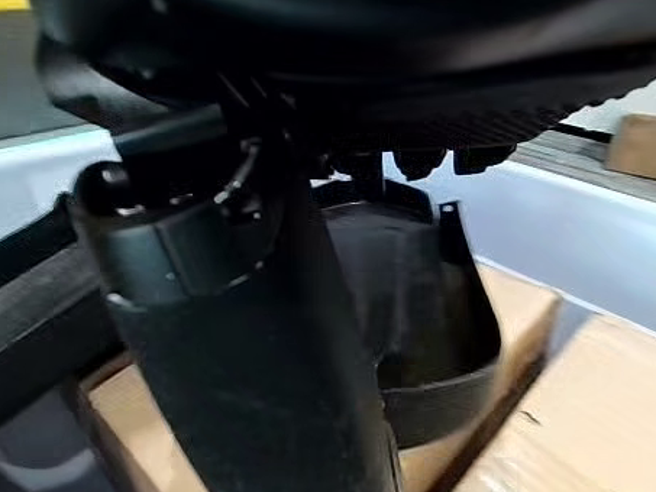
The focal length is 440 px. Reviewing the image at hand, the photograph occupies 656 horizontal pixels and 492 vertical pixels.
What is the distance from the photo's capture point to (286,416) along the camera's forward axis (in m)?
0.07

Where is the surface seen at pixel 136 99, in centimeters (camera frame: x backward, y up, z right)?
(-6.5, 2.0, -2.6)

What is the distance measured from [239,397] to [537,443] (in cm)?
20.3

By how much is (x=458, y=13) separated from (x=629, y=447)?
25.5 centimetres

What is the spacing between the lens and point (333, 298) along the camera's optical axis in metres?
0.07

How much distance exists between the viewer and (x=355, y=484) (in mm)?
86

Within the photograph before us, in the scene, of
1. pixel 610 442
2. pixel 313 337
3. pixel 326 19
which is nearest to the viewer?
pixel 326 19

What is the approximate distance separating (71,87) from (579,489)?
24.5 cm

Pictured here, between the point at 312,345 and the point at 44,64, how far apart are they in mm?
56

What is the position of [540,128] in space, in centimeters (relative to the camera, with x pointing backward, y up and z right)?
(-6.9, 1.9, 3.5)

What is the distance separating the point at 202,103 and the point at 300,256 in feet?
0.08

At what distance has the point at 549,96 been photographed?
0.06 m

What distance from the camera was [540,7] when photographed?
0.05 meters

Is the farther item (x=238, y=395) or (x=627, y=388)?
(x=627, y=388)

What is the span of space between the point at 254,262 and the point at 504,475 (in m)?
0.20

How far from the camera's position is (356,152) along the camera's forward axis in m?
0.08

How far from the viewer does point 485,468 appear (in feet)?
0.67

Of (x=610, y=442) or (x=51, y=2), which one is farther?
(x=610, y=442)

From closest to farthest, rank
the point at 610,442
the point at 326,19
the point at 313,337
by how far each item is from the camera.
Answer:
the point at 326,19 → the point at 313,337 → the point at 610,442

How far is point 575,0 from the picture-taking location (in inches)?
1.83

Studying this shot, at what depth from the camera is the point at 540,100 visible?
0.06 meters

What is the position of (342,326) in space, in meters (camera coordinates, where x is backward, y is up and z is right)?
(-0.076, -0.014, 0.003)
